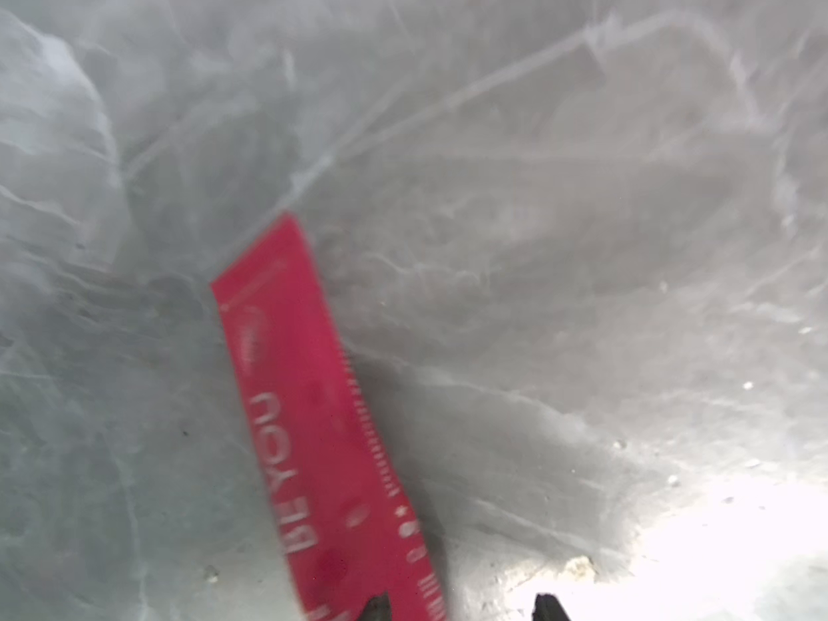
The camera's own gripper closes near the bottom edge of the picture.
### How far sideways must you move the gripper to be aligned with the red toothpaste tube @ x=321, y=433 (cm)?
Approximately 4 cm to the left.

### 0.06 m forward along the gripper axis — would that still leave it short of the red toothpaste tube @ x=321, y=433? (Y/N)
N

